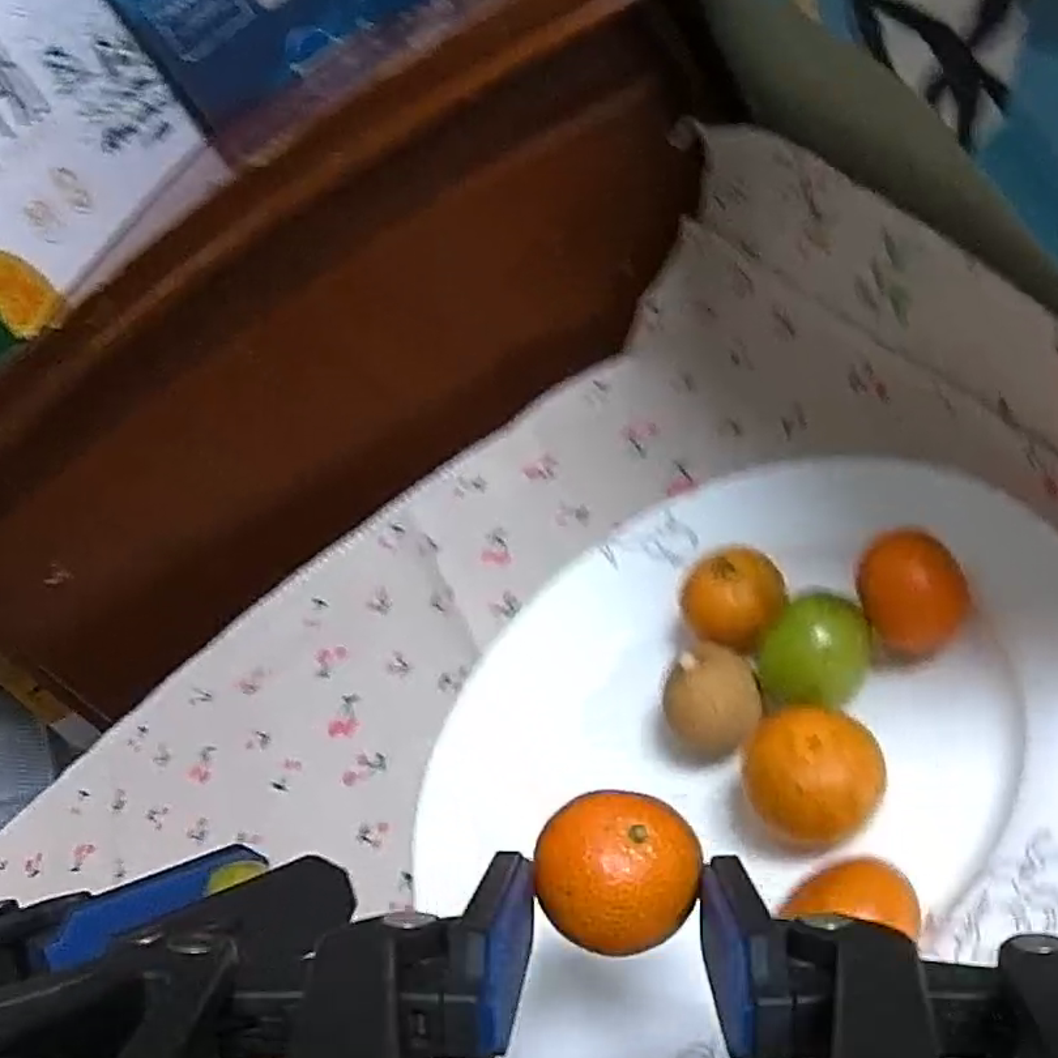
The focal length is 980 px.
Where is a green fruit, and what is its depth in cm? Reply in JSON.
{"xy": [817, 645], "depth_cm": 24.4}
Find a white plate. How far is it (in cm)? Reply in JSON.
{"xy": [1012, 739], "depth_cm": 22.5}
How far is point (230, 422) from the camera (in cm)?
41.1
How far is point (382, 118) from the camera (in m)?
0.325
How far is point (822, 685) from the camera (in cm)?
24.5
